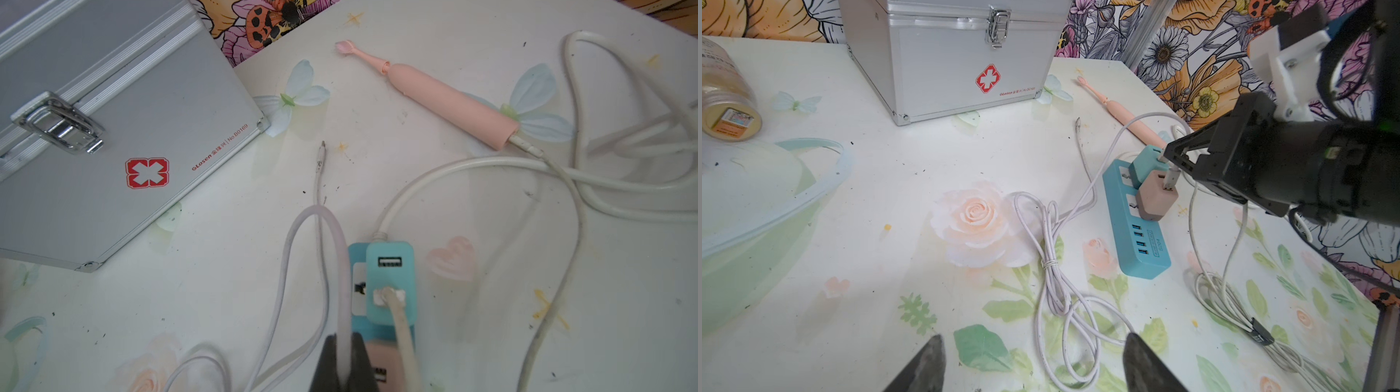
would 20 inches of forward travel leave the gripper short of the pink adapter at (x=1155, y=199)
no
How far laterally do the gripper fingers have to travel to be aligned with the pink adapter at (x=1155, y=199)?
5.7 inches to the right
